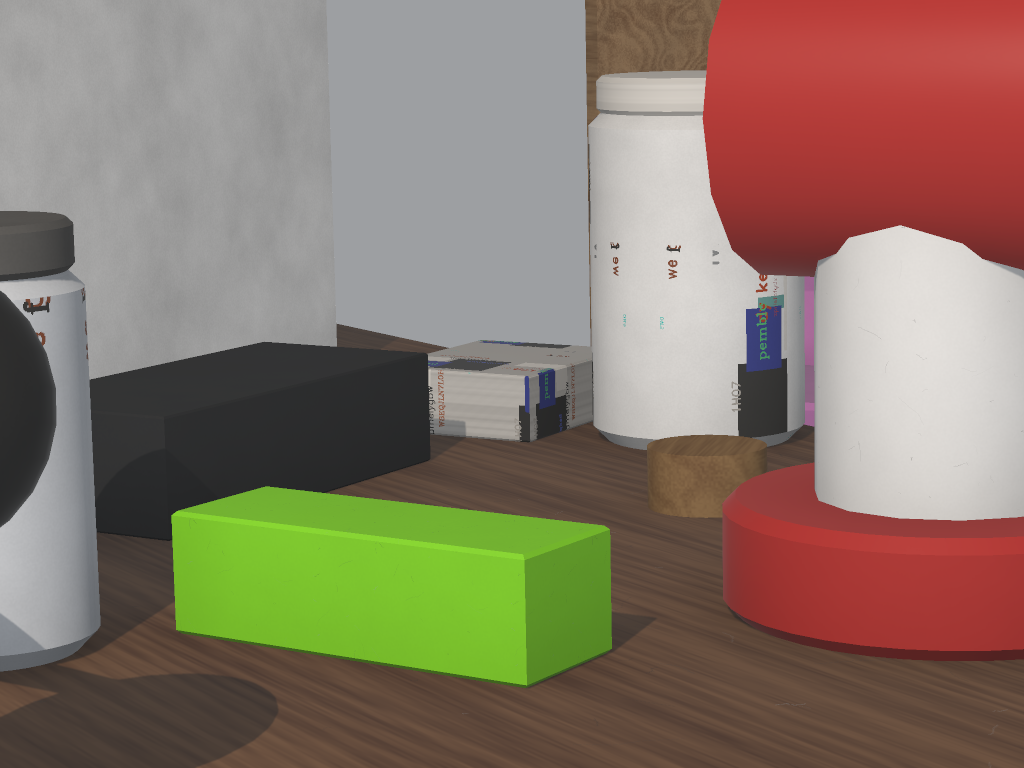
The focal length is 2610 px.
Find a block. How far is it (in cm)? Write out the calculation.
Pixel: (395, 583)
Edge pixels: (173, 561), (610, 611)
Span in pixels = sqrt((610 - 173)^2 + (611 - 561)^2) = 440 px
Physical span ≈ 13.2 cm
Distance from the camera = focal length * physical span / span in pixels = 2610 * 13.2 / 440 = 78.3 cm
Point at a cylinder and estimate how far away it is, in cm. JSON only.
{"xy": [700, 472], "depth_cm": 92.0}
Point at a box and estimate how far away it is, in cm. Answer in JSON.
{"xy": [509, 390], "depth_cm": 107.7}
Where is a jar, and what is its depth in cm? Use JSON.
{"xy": [679, 282], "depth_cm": 103.0}
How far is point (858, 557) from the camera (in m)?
0.726
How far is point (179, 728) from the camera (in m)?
0.676
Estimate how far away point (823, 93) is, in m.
0.729
